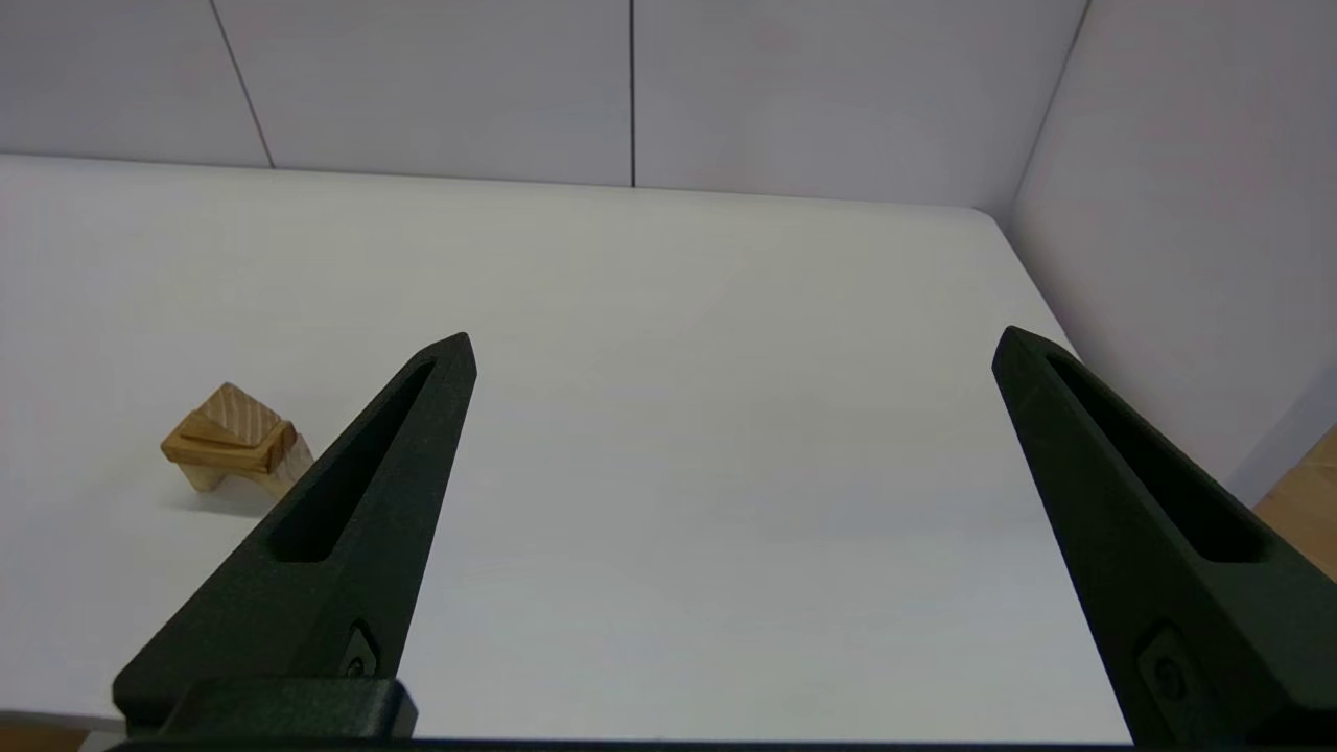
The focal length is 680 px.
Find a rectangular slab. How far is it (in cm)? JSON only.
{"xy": [247, 448], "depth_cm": 36.2}
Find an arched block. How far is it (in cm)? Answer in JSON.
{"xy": [213, 474], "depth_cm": 37.9}
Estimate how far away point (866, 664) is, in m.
0.31
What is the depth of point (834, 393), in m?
0.46
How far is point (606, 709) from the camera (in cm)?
29.4
